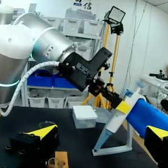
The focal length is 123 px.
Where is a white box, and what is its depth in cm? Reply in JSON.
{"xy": [84, 117], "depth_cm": 56.1}
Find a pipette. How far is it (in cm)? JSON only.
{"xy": [113, 123], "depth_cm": 30.5}
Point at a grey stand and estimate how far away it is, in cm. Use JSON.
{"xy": [112, 149], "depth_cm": 43.8}
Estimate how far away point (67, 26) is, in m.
1.659
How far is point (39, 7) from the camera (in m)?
1.774
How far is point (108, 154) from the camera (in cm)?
42.3
